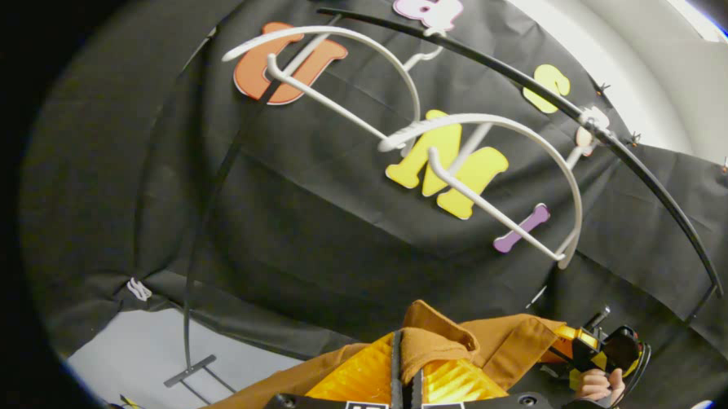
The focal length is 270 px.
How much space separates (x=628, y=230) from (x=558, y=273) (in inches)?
14.81

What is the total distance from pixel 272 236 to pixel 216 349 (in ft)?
2.526

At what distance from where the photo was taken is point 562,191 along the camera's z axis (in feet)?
2.403

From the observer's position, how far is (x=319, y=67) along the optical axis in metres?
0.635

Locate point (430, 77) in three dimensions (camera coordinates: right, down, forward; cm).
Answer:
(17.2, -41.2, 64.4)

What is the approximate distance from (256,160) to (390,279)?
23.55 inches

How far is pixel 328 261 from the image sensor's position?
0.806m

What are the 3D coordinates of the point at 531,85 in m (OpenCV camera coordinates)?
(0.169, -0.149, 0.208)

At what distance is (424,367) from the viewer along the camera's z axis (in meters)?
0.087

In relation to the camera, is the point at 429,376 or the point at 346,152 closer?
the point at 429,376

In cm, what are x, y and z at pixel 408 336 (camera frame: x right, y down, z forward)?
(2.0, 7.5, 11.4)

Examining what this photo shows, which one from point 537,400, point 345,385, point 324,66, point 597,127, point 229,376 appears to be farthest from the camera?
point 229,376

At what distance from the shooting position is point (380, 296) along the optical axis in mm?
862

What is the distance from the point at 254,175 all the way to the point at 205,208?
30.6 cm

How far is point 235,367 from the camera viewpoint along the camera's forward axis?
853 millimetres

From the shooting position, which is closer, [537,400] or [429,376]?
[537,400]

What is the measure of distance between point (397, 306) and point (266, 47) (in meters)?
1.074

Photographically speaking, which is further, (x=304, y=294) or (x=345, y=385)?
(x=304, y=294)

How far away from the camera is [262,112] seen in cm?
66.0

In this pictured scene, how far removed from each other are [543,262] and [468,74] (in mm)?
838

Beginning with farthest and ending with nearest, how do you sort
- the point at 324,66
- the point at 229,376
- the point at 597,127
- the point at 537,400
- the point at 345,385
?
the point at 229,376, the point at 324,66, the point at 597,127, the point at 345,385, the point at 537,400

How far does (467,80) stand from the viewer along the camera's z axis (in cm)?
64.2

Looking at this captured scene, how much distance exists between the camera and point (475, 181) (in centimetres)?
71.6
